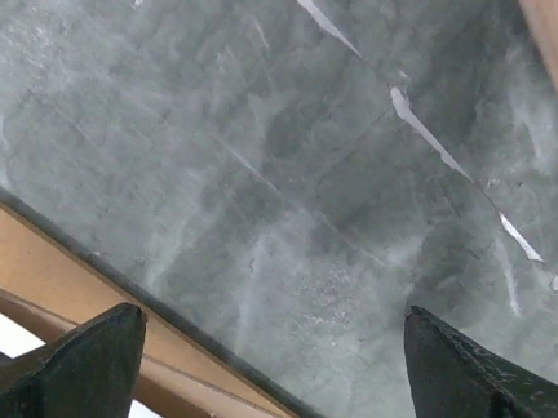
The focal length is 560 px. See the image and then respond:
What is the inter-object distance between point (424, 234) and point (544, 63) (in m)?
0.05

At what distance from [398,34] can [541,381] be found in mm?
74

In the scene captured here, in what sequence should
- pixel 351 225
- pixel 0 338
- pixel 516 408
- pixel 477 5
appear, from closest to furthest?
pixel 516 408
pixel 477 5
pixel 351 225
pixel 0 338

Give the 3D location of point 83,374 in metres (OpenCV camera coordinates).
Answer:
(-0.038, 0.032, 0.106)

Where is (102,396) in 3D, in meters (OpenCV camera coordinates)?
(-0.037, 0.040, 0.116)

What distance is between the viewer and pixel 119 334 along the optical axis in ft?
0.42

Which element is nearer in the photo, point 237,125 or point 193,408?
point 237,125

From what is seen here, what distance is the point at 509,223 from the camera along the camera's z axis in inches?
5.28

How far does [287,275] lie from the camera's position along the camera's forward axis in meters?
0.15

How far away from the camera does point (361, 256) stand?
5.62 inches

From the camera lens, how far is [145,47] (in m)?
0.13

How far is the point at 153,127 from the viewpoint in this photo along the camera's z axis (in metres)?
0.14

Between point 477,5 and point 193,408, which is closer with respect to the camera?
point 477,5

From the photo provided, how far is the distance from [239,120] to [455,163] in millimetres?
51

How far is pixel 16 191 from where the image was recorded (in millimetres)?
147

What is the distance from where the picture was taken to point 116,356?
12.6 centimetres

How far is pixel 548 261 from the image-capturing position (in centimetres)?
13.7

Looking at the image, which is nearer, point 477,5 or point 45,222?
point 477,5

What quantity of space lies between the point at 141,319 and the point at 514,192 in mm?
98

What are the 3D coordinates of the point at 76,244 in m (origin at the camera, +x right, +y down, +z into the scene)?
(-0.054, 0.010, 0.151)

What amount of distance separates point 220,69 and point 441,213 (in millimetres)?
62

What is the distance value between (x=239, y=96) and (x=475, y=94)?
0.05 metres

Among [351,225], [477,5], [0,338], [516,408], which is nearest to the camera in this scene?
[516,408]
